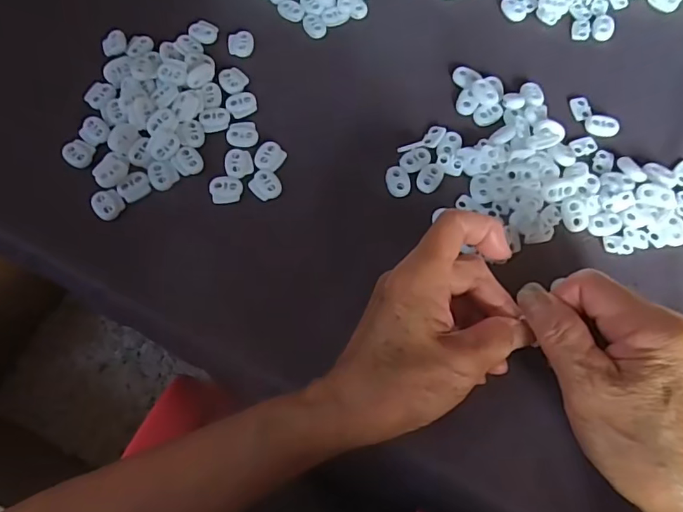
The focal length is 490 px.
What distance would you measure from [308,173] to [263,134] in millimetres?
45

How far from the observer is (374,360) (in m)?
0.242

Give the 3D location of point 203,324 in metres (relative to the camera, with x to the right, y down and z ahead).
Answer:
(-0.090, 0.045, 0.315)

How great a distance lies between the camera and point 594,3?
410mm

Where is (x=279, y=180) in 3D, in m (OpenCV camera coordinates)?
(-0.043, -0.052, 0.339)

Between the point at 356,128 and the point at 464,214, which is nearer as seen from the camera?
the point at 464,214

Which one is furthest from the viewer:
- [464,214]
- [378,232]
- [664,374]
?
[378,232]

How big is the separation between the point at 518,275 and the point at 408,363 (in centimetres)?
12.5

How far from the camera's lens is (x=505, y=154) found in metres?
0.346

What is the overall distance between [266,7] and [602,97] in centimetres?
26.5

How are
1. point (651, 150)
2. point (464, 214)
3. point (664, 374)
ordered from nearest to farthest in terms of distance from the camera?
point (664, 374) < point (464, 214) < point (651, 150)

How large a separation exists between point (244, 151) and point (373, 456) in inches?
9.14

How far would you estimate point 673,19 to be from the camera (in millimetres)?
413

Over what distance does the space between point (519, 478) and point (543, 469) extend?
0.045ft

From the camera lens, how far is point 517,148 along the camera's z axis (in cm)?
35.0

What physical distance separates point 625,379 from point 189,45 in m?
0.355

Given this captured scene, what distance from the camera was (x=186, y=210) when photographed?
332mm

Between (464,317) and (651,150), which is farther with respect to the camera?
(651,150)

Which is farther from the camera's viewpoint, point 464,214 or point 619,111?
point 619,111

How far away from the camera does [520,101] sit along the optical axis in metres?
0.364

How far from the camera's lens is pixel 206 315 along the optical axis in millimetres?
318

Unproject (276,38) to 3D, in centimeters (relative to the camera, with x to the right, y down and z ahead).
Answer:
(-5.1, -17.0, 38.2)

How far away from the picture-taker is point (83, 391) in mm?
726
